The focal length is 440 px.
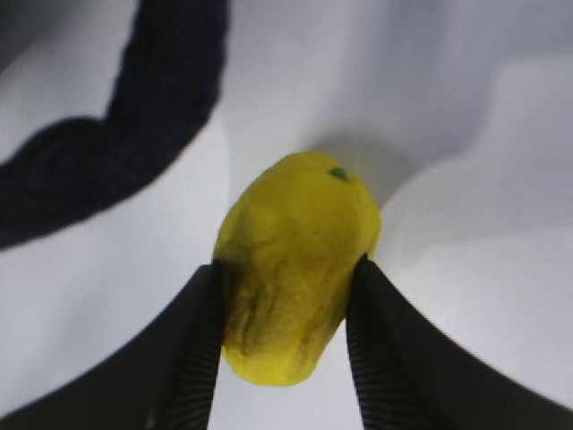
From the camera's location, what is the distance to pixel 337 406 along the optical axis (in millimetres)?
175

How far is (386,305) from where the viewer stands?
92mm

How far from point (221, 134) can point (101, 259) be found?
7.9 centimetres

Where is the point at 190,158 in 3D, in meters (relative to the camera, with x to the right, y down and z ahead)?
(-0.035, -0.014, 0.156)

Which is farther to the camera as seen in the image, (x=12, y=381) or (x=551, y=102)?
(x=12, y=381)

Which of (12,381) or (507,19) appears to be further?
(12,381)

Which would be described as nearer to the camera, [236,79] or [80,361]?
[236,79]

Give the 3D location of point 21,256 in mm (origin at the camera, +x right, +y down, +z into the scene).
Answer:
(-118, 25, 196)

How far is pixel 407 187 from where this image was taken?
138 mm

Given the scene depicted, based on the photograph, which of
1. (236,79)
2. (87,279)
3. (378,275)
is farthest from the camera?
(87,279)

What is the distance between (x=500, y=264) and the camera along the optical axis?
139 mm

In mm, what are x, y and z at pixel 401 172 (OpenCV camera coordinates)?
(35, -8, 137)

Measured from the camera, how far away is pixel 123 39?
0.482 feet

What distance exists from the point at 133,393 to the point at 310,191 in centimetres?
6.0

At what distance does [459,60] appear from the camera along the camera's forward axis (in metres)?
0.122

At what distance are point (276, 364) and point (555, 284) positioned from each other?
0.090 metres

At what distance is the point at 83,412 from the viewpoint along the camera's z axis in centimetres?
5.9

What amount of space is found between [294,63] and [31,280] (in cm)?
15.5

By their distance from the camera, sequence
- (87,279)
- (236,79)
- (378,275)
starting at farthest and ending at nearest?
(87,279)
(236,79)
(378,275)

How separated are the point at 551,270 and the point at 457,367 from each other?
8.3 cm

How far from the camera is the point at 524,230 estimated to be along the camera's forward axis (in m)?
0.133

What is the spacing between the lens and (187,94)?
144mm

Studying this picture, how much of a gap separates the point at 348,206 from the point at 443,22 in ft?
0.189
